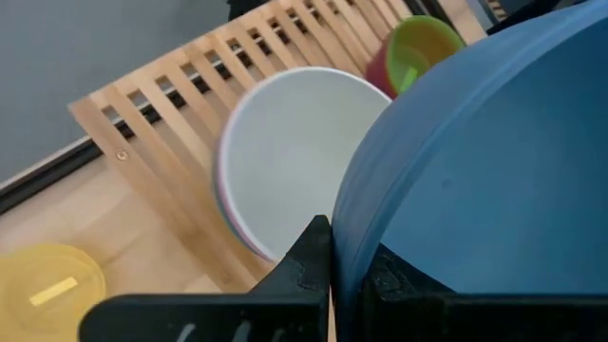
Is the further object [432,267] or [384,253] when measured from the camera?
[432,267]

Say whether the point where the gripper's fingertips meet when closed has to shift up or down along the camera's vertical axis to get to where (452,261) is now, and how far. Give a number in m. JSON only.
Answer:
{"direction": "down", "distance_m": 0.021}

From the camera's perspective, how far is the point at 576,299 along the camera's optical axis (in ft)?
0.113

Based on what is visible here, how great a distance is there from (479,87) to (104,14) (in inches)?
60.22

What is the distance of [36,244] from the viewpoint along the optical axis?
1.189 ft

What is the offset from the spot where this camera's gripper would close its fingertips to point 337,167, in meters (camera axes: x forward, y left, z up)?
(0.163, -0.018, 0.025)

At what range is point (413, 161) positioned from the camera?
64 millimetres

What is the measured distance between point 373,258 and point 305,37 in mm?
333

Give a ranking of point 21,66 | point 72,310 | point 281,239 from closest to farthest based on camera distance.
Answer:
point 281,239 → point 72,310 → point 21,66

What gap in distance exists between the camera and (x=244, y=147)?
21.4 cm

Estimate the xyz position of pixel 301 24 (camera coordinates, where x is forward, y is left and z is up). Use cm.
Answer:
(35.4, 0.6, 17.3)

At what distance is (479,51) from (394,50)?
1.012ft

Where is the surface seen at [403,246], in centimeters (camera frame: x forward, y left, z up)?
(12.8, -4.0, -3.0)

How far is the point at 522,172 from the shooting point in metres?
0.129

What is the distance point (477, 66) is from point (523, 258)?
0.387 ft

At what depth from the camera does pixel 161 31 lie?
4.157 feet

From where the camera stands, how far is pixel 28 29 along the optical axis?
1.096 metres

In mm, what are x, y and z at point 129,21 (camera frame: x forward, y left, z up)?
(1224, 710, 613)

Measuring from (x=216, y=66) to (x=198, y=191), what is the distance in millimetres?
127

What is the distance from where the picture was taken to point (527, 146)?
12.3 centimetres

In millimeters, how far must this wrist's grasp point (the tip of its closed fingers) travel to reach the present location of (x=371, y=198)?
40

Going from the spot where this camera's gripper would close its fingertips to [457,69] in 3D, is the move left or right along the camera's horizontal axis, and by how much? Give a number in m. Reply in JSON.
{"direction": "right", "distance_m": 0.027}

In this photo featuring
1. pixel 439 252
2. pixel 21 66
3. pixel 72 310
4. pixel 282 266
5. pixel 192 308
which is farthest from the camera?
pixel 21 66

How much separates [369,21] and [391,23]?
33mm

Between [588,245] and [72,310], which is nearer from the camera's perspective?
[588,245]

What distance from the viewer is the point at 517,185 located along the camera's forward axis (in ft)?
0.433

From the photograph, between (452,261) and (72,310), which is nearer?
(452,261)
